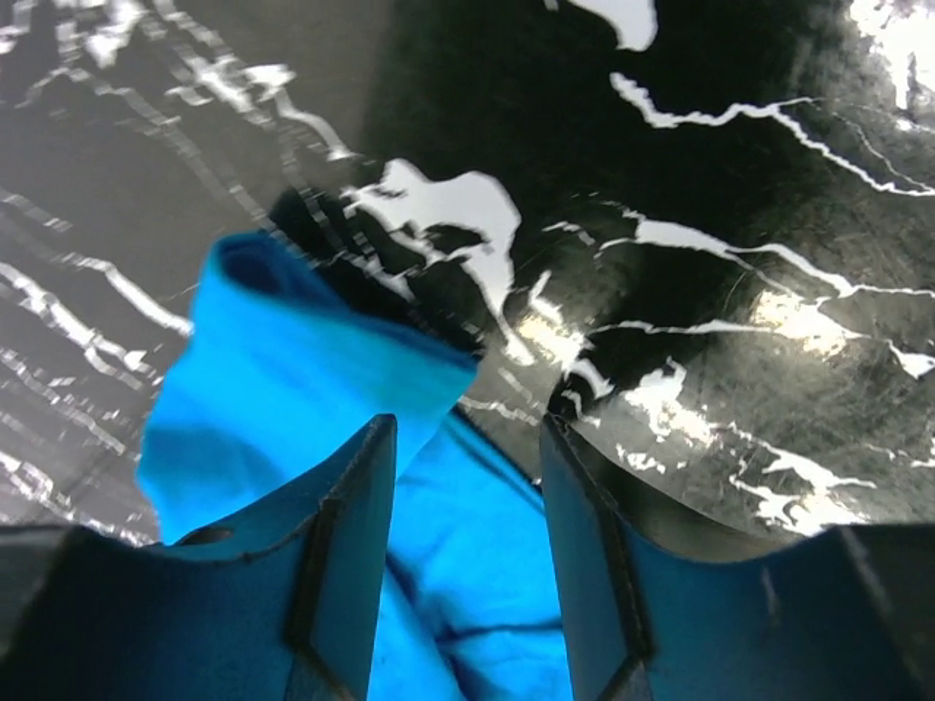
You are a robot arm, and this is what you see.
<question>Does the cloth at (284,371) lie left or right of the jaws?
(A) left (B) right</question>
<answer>A</answer>
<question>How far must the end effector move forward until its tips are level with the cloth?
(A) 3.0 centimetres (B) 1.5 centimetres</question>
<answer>B</answer>
